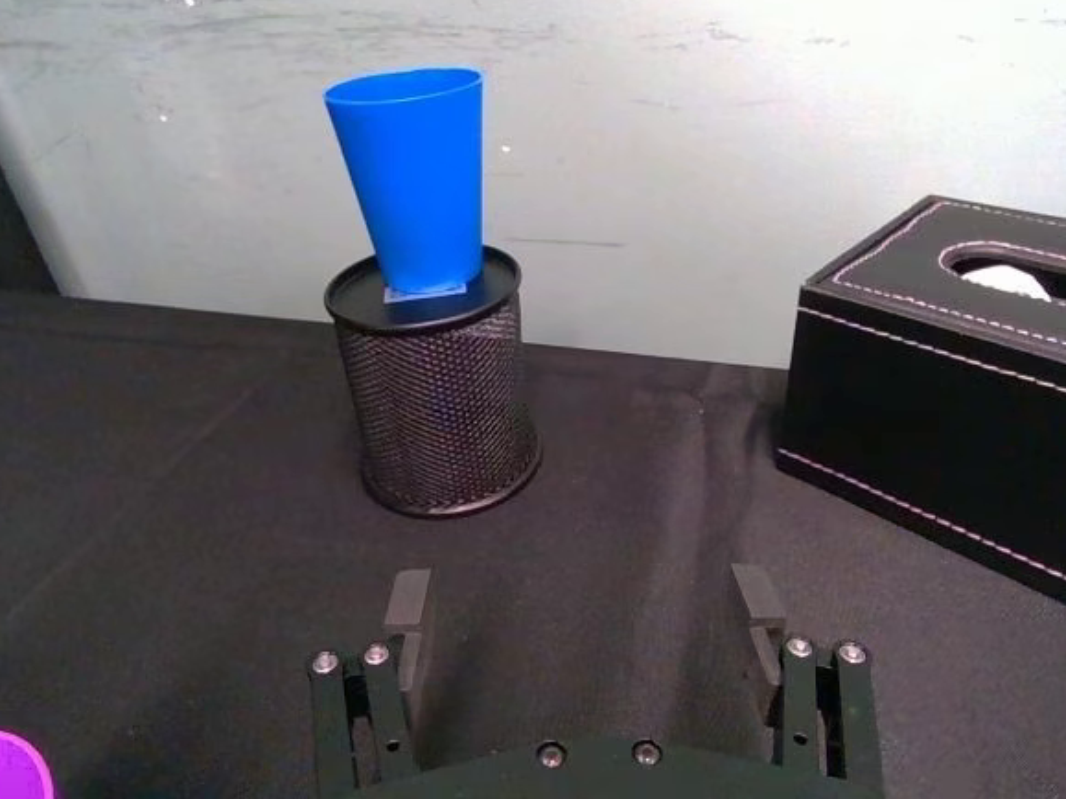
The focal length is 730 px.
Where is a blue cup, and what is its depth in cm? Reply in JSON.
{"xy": [407, 126], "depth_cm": 26.3}
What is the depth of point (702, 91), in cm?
58.5
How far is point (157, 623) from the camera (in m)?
0.288
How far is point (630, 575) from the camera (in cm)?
29.1
